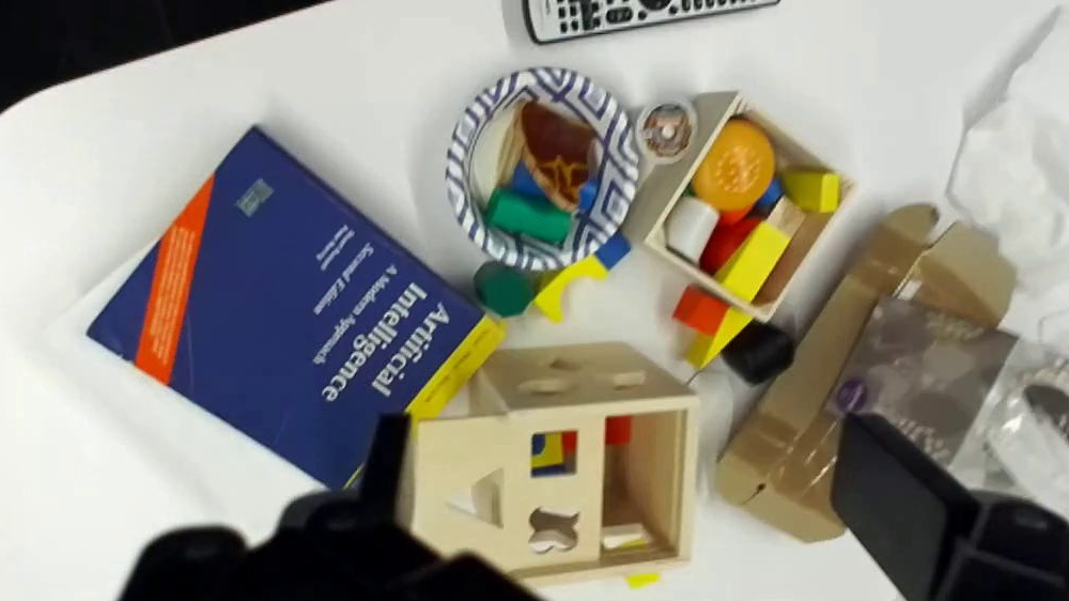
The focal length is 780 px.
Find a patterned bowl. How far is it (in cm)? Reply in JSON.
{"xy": [556, 87], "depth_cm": 58.1}
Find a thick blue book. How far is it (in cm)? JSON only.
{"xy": [280, 314], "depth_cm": 57.0}
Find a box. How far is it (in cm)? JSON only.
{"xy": [955, 277], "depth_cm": 65.6}
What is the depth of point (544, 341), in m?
0.67
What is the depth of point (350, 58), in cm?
57.2
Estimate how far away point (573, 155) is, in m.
0.60
